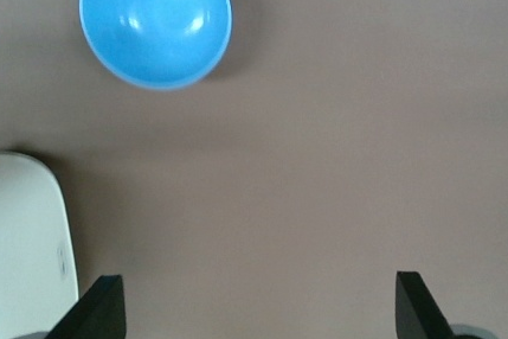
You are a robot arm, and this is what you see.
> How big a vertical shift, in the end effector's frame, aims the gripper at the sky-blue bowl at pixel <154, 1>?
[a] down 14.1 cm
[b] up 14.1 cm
[b]
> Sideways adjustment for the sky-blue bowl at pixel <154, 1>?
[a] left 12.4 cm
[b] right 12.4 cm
[a]
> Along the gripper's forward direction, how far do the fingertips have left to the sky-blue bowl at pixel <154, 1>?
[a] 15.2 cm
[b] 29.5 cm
[b]
